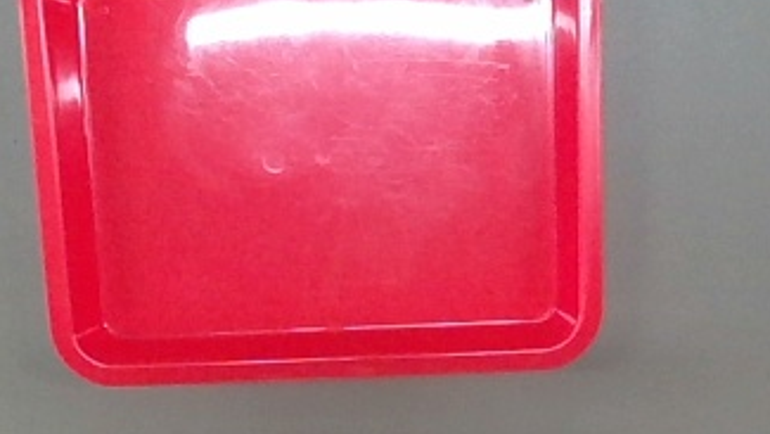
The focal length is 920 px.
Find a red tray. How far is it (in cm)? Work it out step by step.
Pixel: (318, 136)
Edge pixels: (37, 161), (600, 140)
Size in the image = sqrt((600 - 37)^2 + (161 - 140)^2) = 563 px
Physical size ≈ 32.8 cm
Depth = focal length * physical size / size in the image = 920 * 32.8 / 563 = 53.6 cm
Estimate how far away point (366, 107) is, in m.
0.557
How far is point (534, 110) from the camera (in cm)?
56.0
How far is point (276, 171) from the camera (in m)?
0.562
